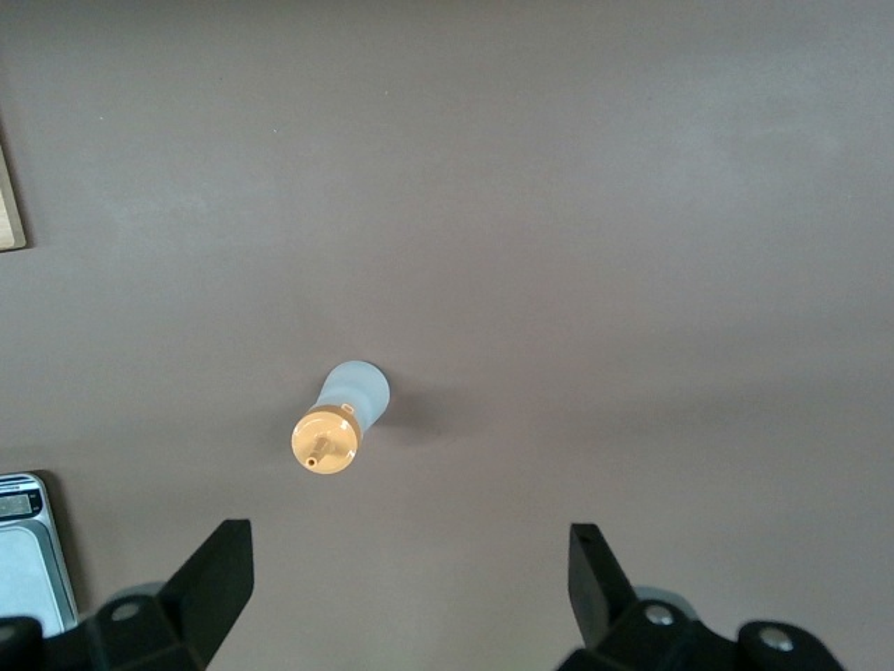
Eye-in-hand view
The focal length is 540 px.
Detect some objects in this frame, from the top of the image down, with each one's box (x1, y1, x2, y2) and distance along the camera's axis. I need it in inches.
- light wooden board: [0, 148, 25, 252]; 21.8 in
- silver digital kitchen scale: [0, 472, 77, 637]; 23.0 in

